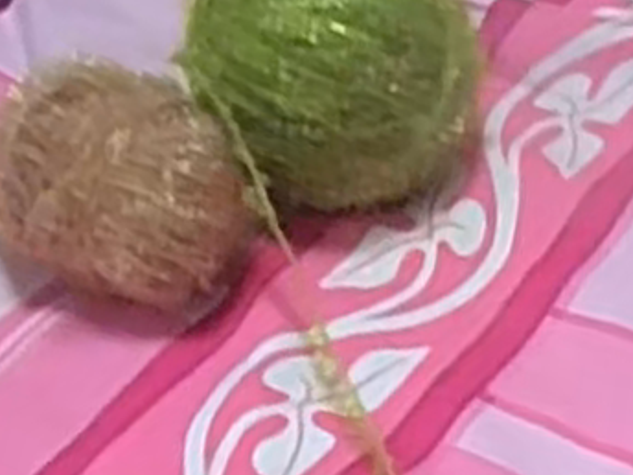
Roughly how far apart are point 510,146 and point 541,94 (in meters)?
0.033

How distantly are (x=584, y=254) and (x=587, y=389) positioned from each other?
58 millimetres

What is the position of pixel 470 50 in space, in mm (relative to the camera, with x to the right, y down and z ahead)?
(54, -65, 486)

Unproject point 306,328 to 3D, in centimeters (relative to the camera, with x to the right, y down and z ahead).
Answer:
(-0.3, 3.0, 46.4)

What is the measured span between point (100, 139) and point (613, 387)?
18.3 centimetres

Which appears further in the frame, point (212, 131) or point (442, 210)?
point (442, 210)

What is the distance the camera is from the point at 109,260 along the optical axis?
45.5 cm

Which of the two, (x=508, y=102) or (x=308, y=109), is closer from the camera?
(x=308, y=109)

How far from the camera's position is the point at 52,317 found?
487 mm

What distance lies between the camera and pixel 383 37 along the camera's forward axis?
1.493ft

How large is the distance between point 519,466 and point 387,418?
1.71 inches

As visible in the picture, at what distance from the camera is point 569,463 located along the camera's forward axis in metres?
0.417

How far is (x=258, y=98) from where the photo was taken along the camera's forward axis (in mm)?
460

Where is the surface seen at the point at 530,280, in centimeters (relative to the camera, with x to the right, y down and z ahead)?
(7.3, 1.5, 47.4)

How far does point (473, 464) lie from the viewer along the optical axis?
0.415m

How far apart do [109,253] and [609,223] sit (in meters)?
0.173

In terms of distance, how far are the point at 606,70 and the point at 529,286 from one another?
0.385 feet

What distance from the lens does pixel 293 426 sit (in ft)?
1.418

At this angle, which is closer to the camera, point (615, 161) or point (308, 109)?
point (308, 109)

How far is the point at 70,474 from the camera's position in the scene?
43.1 cm

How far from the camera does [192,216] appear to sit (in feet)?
1.468
